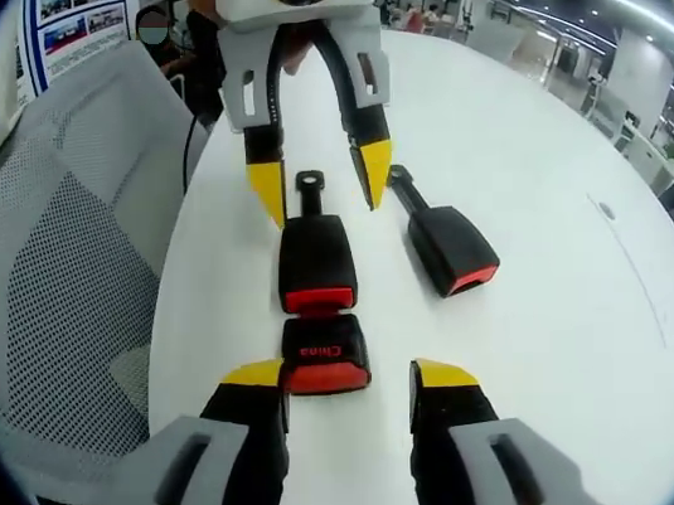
Q: Which object has the greater depth, the spot at (534,241) or the spot at (367,289)?
A: The spot at (534,241) sits farther back.
Q: Is it the spot at (410,315) or the spot at (489,49) that's farther from the camera?
A: I'd go with the spot at (489,49).
Q: Which is the more faraway one, the spot at (226,365) or the spot at (294,24)?
A: My answer is the spot at (226,365).
Q: How far does the spot at (459,258) lie from the point of view of this shot? Use centimetres.
A: It's roughly 18.3 centimeters from the lens.
